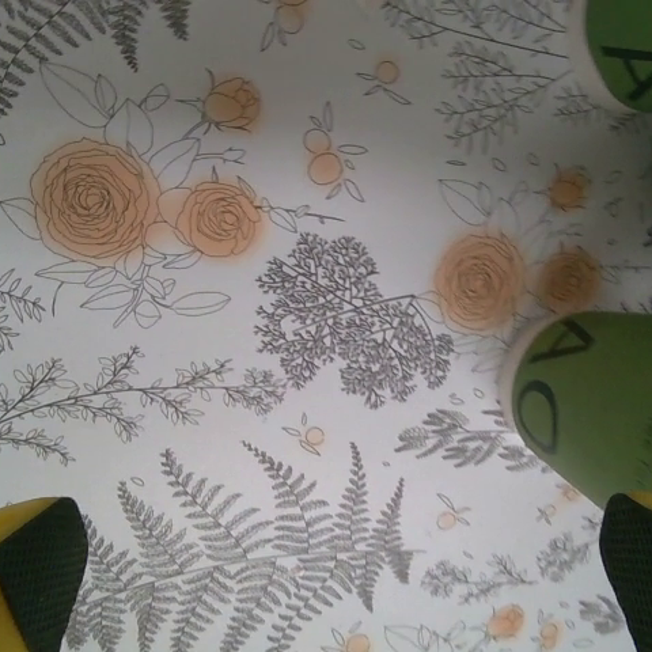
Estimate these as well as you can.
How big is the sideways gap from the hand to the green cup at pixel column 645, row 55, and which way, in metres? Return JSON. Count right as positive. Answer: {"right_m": 0.10}
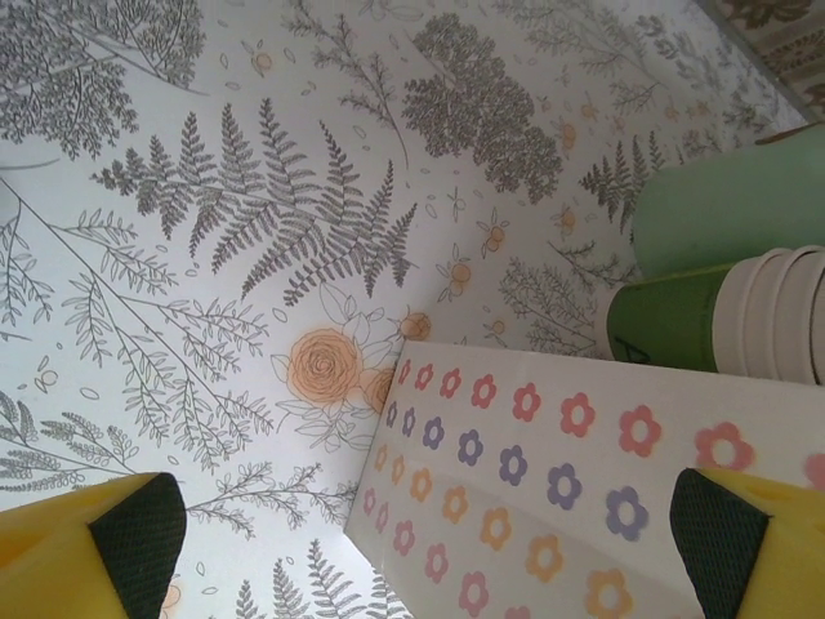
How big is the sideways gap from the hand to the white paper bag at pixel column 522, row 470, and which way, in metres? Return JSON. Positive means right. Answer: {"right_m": 0.03}
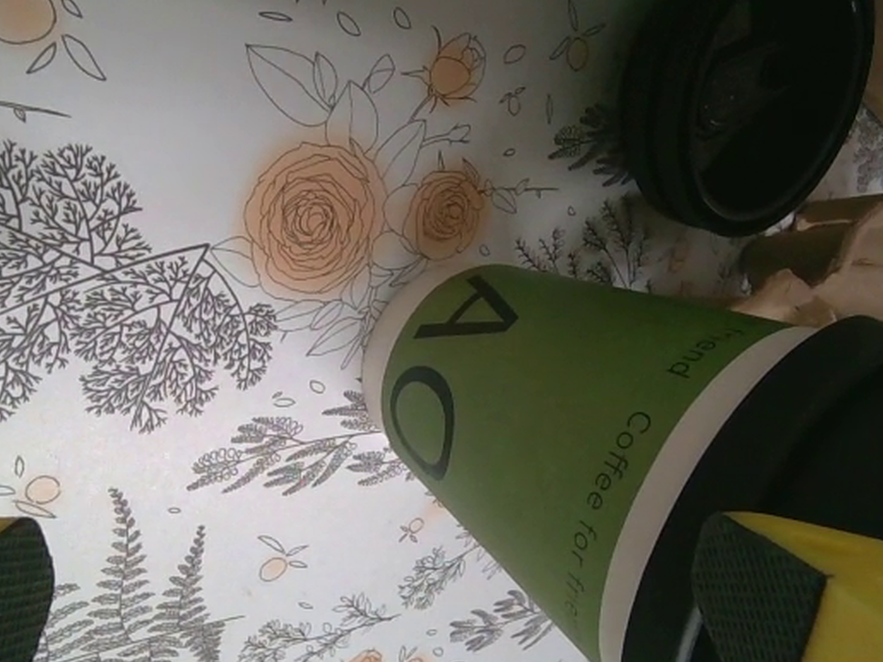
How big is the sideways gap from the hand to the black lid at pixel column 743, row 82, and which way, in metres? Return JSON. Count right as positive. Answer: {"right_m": 0.12}
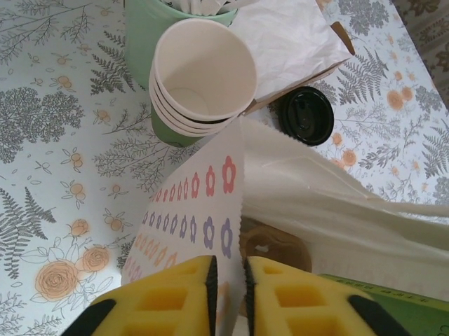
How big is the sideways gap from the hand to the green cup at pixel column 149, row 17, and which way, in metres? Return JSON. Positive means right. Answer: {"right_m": -0.07}
